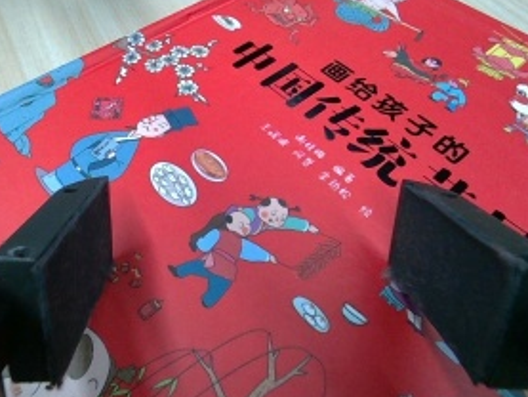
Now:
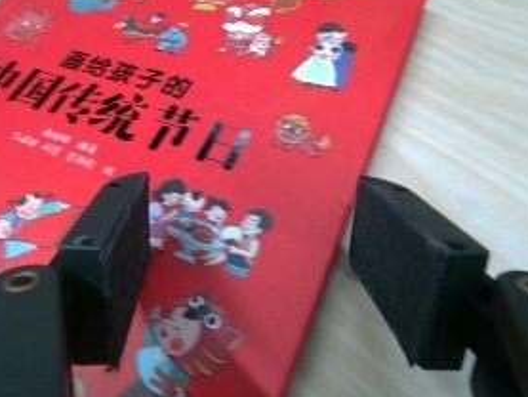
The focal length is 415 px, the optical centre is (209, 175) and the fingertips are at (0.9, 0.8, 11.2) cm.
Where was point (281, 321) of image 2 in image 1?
out of view
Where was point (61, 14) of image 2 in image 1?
[326, 15]
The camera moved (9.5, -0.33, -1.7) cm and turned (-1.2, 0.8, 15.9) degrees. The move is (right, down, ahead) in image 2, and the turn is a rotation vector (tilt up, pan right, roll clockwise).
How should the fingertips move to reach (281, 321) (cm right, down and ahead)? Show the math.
Same point in image 1: out of view, so can't triangulate
Depth by eye ≈ 9.2 cm
Right of the camera = (x − centre x) × depth / focal length = (281 − 209) × 9.2 / 415 = 1.6 cm
Down from the camera = (y − centre y) × depth / focal length = (321 − 175) × 9.2 / 415 = 3.2 cm
From the fingertips = (right, down, depth) − fingertips = (1.6, 3.2, 9.2) − (0.9, 0.8, 11.2) = (0.7, 2.4, -2.0) cm
Between the fingers? maybe
